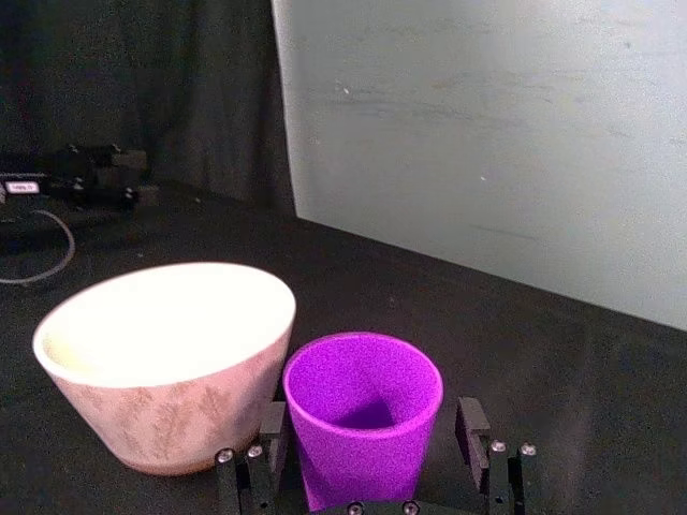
pale pinkish-white bowl pixel ... (162,359)
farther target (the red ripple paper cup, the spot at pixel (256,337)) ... No red ripple paper cup in view
the purple cup at (364,412) to the spot at pixel (368,354) straight line (cm) ... 3.4
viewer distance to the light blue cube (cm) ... Not found
